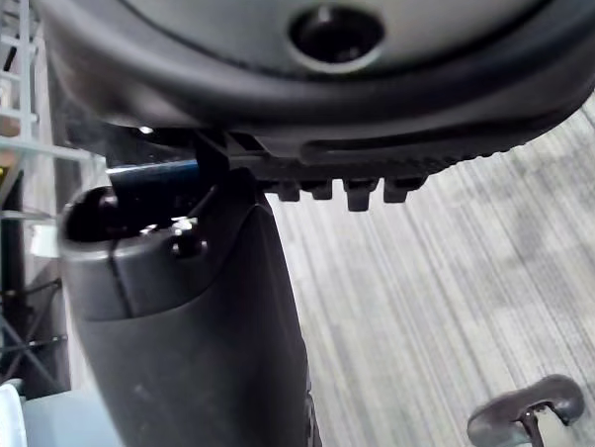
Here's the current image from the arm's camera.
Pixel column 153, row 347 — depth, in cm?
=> Roughly 5.4 centimeters.
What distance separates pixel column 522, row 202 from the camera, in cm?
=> Its depth is about 49.0 centimeters.
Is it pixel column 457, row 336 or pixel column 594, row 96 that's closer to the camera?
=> The closer one is pixel column 594, row 96.
